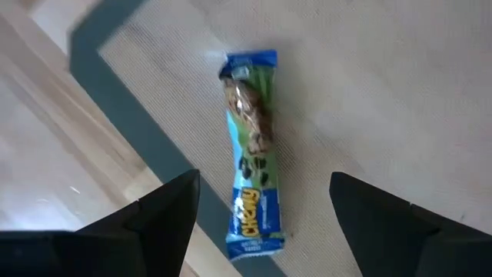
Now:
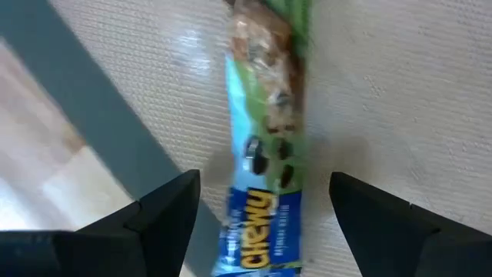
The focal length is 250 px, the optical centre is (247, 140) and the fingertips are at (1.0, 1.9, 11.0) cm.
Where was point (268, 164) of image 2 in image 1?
[252, 173]
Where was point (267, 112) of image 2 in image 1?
[249, 142]
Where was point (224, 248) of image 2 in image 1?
[231, 224]
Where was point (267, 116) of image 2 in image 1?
[249, 145]
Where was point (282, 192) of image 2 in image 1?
[262, 189]
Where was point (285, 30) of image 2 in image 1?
[255, 95]
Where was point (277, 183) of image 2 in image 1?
[259, 183]
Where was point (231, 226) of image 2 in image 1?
[234, 210]
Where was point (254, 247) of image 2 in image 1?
[248, 223]
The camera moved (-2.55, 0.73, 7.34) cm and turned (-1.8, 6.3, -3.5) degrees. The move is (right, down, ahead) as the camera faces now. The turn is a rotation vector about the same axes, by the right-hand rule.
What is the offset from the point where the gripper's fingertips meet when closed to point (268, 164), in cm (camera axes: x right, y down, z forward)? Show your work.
Same point in image 1: (252, 173)
Lens distortion: small
Corrected for the turn = (252, 173) rotated by (1.8, -6.3, 3.5) degrees = (223, 165)
Parallax in x = 223 − 268 = -45 px
Pixels from centre = 223 − 247 = -24 px
Depth = (focal length × move right − pixels from centre × move ahead) ÷ parallax = (250 × (-2.55) − (-24) × 7.34) ÷ (-45) = (-637.5 − (-176.16)) ÷ (-45) = -461.34 ÷ (-45) = 10.3 cm
Right of the camera = (x − centre x) × depth ÷ focal length = (268 − 247) × 10.3 ÷ 250 = 0.9 cm
Down from the camera = (y − centre y) × depth ÷ focal length = (164 − 140) × 10.3 ÷ 250 = 1.0 cm
Offset = (right, down, depth) − fingertips = (0.9, 1.0, 10.3) − (1.0, 1.9, 11.0) = (-0.1, -0.9, -0.7) cm
Would the fingertips close on that exact spot? maybe
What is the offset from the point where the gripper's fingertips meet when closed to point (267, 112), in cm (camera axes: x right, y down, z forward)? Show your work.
Same point in image 1: (249, 142)
Lens distortion: small
Corrected for the turn = (249, 142) rotated by (1.8, -6.3, 3.5) degrees = (222, 133)
Parallax in x = 222 − 267 = -45 px
Pixels from centre = 222 − 247 = -25 px
Depth = (focal length × move right − pixels from centre × move ahead) ÷ parallax = (250 × (-2.55) − (-25) × 7.34) ÷ (-45) = (-637.5 − (-183.5)) ÷ (-45) = -454 ÷ (-45) = 10.1 cm
Right of the camera = (x − centre x) × depth ÷ focal length = (267 − 247) × 10.1 ÷ 250 = 0.8 cm
Down from the camera = (y − centre y) × depth ÷ focal length = (112 − 140) × 10.1 ÷ 250 = -1.1 cm
Offset = (right, down, depth) − fingertips = (0.8, -1.1, 10.1) − (1.0, 1.9, 11.0) = (-0.2, -3.0, -0.9) cm
Would the fingertips close on that exact spot? no
